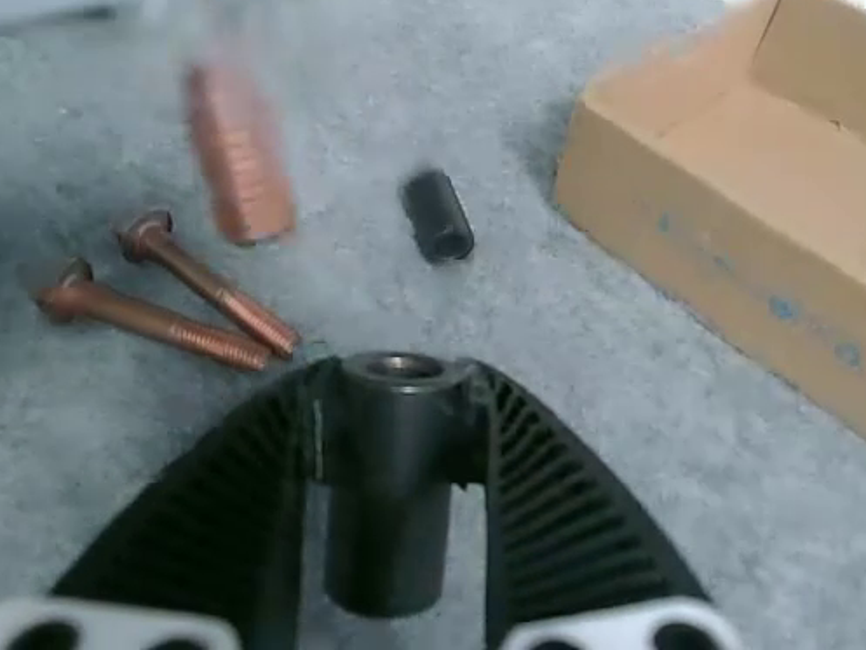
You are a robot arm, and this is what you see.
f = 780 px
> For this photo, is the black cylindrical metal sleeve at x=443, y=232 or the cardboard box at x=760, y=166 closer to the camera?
the black cylindrical metal sleeve
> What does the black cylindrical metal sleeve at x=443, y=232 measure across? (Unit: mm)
roughly 18 mm
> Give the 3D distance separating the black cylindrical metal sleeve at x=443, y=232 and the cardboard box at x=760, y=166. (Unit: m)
roughly 0.150 m
